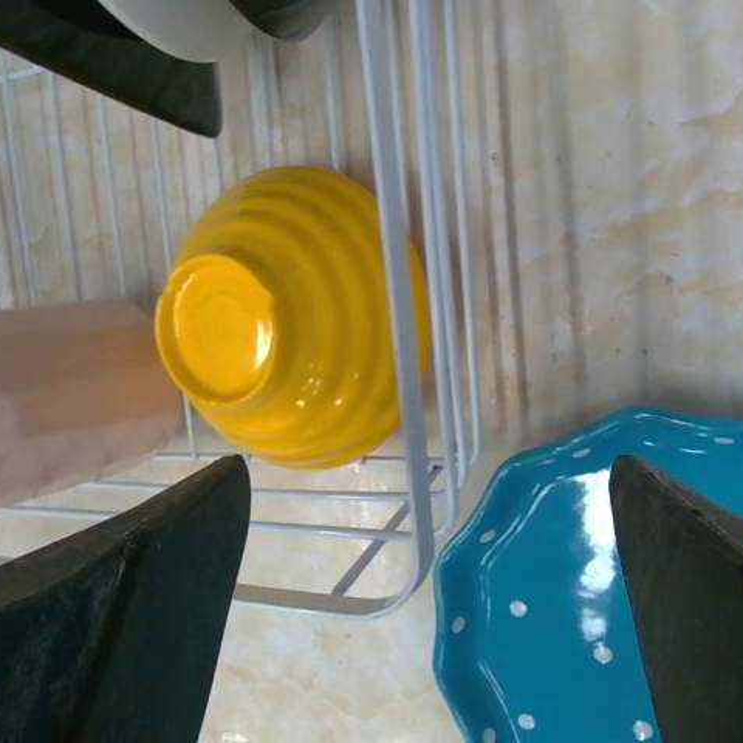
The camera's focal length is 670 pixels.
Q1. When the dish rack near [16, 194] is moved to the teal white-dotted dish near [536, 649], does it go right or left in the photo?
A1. right

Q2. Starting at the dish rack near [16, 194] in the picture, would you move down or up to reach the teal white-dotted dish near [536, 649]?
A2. down

